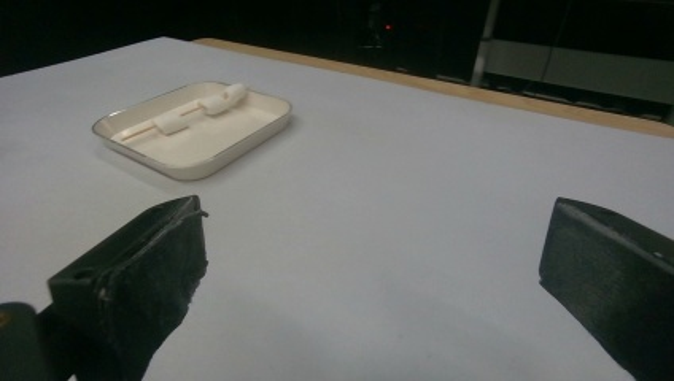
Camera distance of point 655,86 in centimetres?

131.1 centimetres

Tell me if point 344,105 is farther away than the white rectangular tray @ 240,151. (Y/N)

Y

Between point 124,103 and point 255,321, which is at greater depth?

point 124,103

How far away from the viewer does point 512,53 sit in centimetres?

151.3 centimetres

